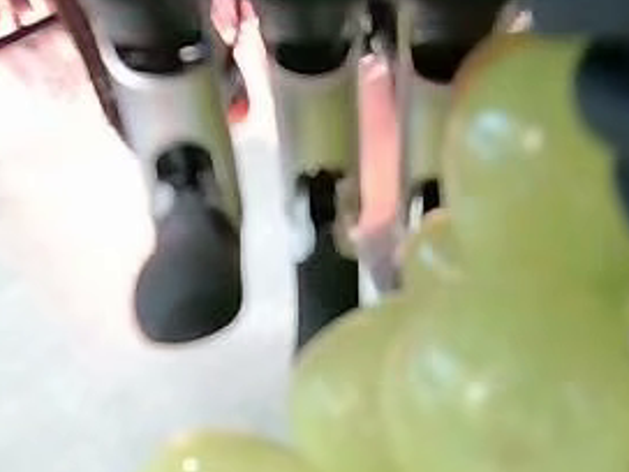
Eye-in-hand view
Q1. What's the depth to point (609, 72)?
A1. I'd estimate 5.4 cm.

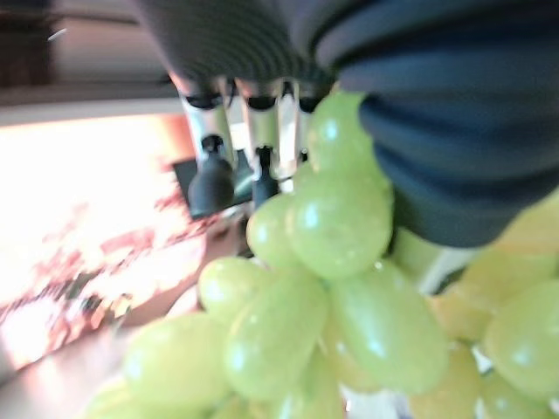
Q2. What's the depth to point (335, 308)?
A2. I'd estimate 7.4 cm.

